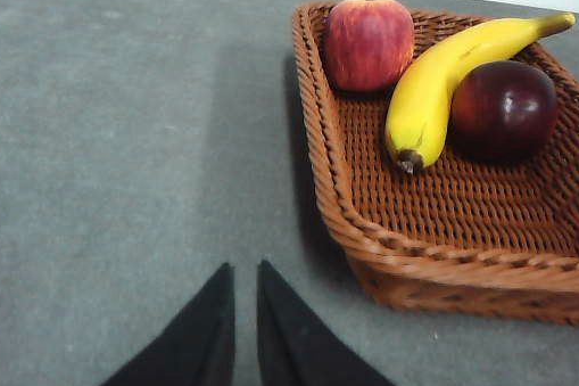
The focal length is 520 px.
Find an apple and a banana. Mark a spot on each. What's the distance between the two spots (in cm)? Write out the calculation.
Apple: at (370, 30), depth: about 36.9 cm
Banana: at (418, 115), depth: about 32.7 cm
Gap in the image plane: about 6.7 cm
Depth gap = 36.9 - 32.7 = 4.2 cm
Distance = sqrt(gap in the image plane^2 + depth gap^2) = sqrt(6.7^2 + 4.2^2) = 7.9 cm
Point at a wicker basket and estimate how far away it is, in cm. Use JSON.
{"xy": [461, 237], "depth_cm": 29.3}
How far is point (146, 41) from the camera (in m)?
0.478
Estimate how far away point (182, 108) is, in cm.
38.7
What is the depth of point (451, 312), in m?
0.260
